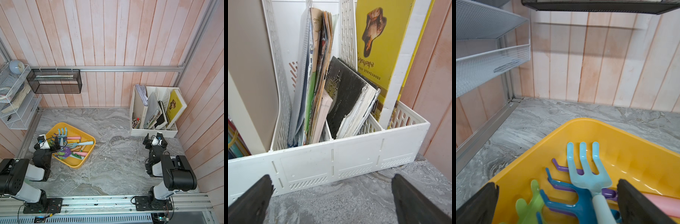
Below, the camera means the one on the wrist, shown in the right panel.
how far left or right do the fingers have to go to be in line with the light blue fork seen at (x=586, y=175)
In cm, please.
5.0 to the right
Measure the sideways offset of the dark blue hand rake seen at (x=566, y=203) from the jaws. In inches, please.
0.6 to the right
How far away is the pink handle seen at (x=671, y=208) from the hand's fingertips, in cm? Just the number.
18.1
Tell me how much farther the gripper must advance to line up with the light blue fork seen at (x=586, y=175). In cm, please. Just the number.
8.3
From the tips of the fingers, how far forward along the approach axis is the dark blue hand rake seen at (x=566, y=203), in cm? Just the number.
4.6
